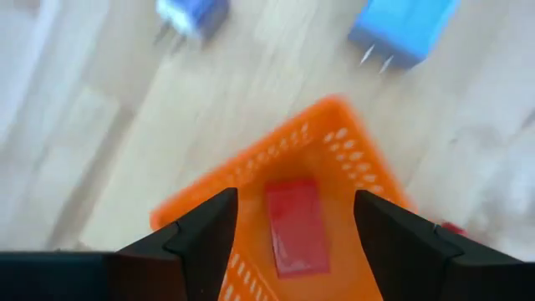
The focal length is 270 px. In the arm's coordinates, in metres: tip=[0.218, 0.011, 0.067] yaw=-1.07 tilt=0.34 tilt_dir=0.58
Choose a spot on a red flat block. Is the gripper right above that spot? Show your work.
Red flat block: at (294, 226)
Going straight down, the gripper lands at: (289, 182)
Gap right in the image ≈ 0.003 m
Gap up in the image ≈ -0.026 m
Image right, in the arm's axes = (cos(yaw), sin(yaw)) = (cos(-1.07), sin(-1.07)) = (0.480, -0.877)
Image up, in the arm's axes = (-sin(yaw), cos(yaw)) = (0.877, 0.480)
Move = gap right × image right + gap up × image up = 0.003 × (0.480, -0.877) + (-0.026) × (0.877, 0.480) = (-0.021, -0.015) m
New position = tip + move = (0.218, 0.011) + (-0.021, -0.015) = (0.197, -0.004) m
Length of the move = √((-0.021)² + (-0.015)²) = 0.026 m
Lined up (within 0.02 m)? 0.026 ≥ 0.02, so no
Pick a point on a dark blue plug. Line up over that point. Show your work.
Dark blue plug: at (194, 13)
Going straight down, the gripper lands at: (289, 182)
Gap right in the image ≈ -0.055 m
Gap up in the image ≈ 0.099 m
Image right, in the arm's axes = (cos(yaw), sin(yaw)) = (cos(-1.07), sin(-1.07)) = (0.480, -0.877)
Image up, in the arm's axes = (-sin(yaw), cos(yaw)) = (0.877, 0.480)
Move = gap right × image right + gap up × image up = -0.055 × (0.480, -0.877) + 0.099 × (0.877, 0.480) = (0.060, 0.096) m
New position = tip + move = (0.218, 0.011) + (0.060, 0.096) = (0.278, 0.107) m
Length of the move = √(0.060² + 0.096²) = 0.113 m
Lined up to begin with (within 0.02 m)? 0.113 ≥ 0.02, so no
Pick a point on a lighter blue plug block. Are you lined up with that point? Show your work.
Lighter blue plug block: at (404, 27)
Going straight down, the gripper lands at: (289, 182)
Gap right in the image ≈ 0.064 m
Gap up in the image ≈ 0.090 m
Image right, in the arm's axes = (cos(yaw), sin(yaw)) = (cos(-1.07), sin(-1.07)) = (0.480, -0.877)
Image up, in the arm's axes = (-sin(yaw), cos(yaw)) = (0.877, 0.480)
Move = gap right × image right + gap up × image up = 0.064 × (0.480, -0.877) + 0.090 × (0.877, 0.480) = (0.110, -0.013) m
New position = tip + move = (0.218, 0.011) + (0.110, -0.013) = (0.328, -0.002) m
Length of the move = √(0.110² + (-0.013)²) = 0.111 m
Lined up (within 0.02 m)? 0.111 ≥ 0.02, so no
